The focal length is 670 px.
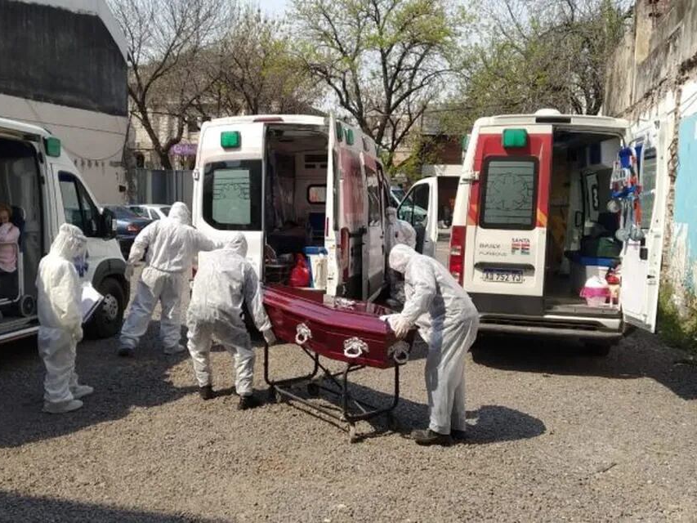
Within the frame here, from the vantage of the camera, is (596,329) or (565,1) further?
(565,1)

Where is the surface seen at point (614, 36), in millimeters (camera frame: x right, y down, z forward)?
(6861, -5798, 17322)

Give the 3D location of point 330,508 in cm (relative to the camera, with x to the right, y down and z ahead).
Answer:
(-11, 145, 397)

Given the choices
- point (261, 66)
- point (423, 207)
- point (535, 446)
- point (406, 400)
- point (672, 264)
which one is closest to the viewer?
point (535, 446)

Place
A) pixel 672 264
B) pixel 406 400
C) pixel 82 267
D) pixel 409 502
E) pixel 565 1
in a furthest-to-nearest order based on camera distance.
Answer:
pixel 565 1, pixel 672 264, pixel 82 267, pixel 406 400, pixel 409 502

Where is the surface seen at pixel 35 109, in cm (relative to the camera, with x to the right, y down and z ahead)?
(-918, -447, 1983)

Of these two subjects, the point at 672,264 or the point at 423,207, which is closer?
the point at 672,264

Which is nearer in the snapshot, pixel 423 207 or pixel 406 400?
pixel 406 400

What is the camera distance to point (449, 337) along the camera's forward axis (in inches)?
190

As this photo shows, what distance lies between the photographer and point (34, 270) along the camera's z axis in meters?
7.42

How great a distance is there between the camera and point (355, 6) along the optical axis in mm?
28764

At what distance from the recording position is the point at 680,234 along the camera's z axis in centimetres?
940

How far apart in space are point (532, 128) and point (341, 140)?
2.13 metres

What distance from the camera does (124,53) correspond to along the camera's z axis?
24.0m

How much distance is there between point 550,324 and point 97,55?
19.9 metres

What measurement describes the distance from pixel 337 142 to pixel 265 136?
838mm

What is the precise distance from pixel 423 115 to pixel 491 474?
29441 millimetres

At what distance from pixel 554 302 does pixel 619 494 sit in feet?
11.8

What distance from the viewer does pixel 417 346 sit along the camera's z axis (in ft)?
27.0

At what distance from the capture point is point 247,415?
217 inches

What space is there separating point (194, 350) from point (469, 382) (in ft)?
8.95

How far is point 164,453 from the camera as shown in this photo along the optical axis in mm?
4738

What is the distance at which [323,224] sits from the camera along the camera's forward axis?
1082 centimetres
